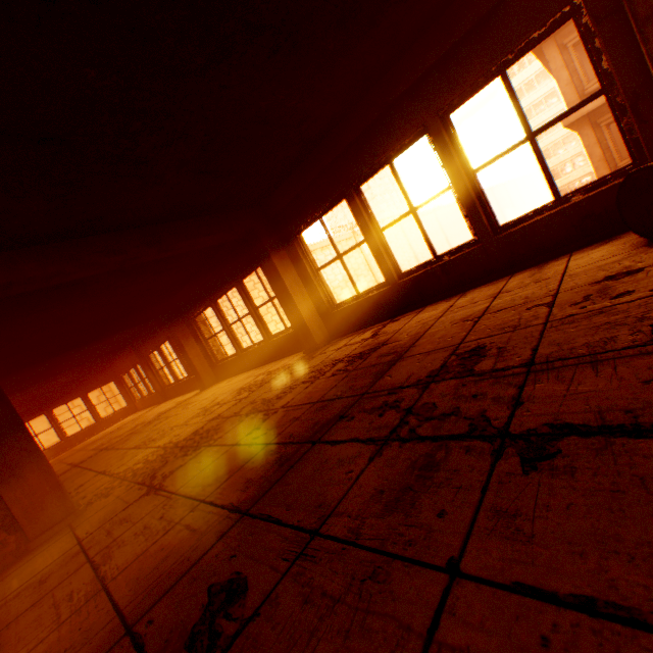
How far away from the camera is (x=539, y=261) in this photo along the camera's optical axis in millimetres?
3504

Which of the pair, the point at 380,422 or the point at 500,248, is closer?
the point at 380,422

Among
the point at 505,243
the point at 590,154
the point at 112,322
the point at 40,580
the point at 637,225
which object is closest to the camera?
the point at 40,580

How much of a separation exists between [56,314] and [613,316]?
7.39 metres

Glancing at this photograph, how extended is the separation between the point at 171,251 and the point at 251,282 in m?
44.3

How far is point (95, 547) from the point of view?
7.07ft

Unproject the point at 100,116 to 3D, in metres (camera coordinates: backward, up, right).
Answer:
(-2.35, 1.51, -1.63)

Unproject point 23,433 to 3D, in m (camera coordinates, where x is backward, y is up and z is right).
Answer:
(-3.03, -0.99, -2.80)

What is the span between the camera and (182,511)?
79.0 inches

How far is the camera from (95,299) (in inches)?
235

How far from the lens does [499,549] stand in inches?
32.2

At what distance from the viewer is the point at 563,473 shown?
3.05 ft

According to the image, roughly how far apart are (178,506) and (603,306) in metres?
2.81

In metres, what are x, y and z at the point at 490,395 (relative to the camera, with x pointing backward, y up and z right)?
(-1.51, -0.32, 0.76)

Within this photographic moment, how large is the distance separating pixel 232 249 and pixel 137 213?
9.30ft

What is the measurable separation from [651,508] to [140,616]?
1.70m

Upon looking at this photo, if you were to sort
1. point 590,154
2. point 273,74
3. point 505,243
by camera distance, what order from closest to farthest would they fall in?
point 273,74 < point 505,243 < point 590,154

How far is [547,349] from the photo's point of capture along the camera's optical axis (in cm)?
166

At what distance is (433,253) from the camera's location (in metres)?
4.38

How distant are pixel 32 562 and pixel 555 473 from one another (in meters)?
3.58

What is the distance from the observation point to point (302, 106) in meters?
3.48
